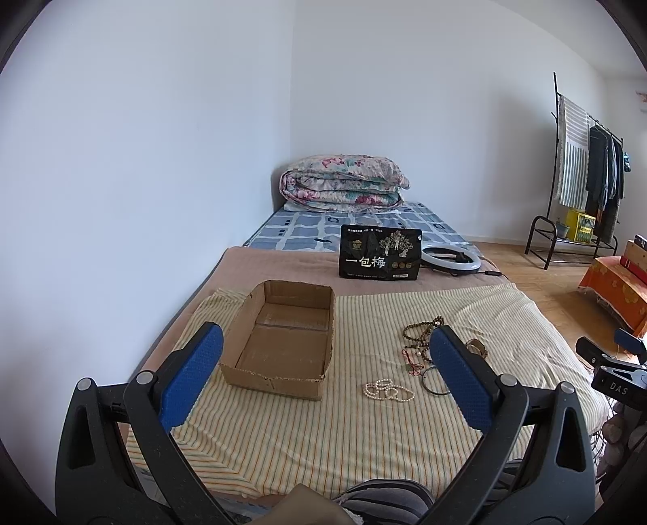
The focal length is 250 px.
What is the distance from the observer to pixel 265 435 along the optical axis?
0.279m

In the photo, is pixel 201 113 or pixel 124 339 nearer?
pixel 124 339

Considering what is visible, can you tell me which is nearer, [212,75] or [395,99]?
[212,75]

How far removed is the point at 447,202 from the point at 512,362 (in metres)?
1.710

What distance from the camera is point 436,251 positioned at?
894 millimetres

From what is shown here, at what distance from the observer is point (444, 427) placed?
0.280m

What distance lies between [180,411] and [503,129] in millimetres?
2405

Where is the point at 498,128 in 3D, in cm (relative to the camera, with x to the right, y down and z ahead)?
(146.0, -106.1, 151.5)

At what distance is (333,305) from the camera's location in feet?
1.630

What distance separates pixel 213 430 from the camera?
27.3cm

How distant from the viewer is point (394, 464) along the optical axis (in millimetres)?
235

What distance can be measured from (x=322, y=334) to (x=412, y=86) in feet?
6.087

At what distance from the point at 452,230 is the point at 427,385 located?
3.452ft

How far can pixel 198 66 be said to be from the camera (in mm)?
459

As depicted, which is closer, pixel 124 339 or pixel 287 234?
pixel 124 339

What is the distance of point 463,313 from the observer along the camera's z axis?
535 millimetres

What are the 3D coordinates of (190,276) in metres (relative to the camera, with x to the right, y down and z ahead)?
(-0.357, 0.058, 0.594)

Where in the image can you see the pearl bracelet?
(388,391)

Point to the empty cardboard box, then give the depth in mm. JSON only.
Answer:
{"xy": [283, 343], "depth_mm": 453}
